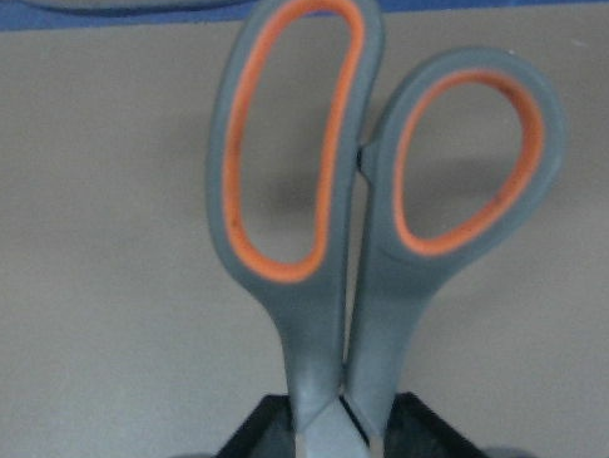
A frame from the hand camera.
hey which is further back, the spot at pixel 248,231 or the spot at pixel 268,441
the spot at pixel 248,231
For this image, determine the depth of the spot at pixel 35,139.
17.3 cm
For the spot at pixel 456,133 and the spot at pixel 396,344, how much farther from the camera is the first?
3.0 cm
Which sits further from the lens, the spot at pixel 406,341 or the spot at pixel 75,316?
the spot at pixel 75,316
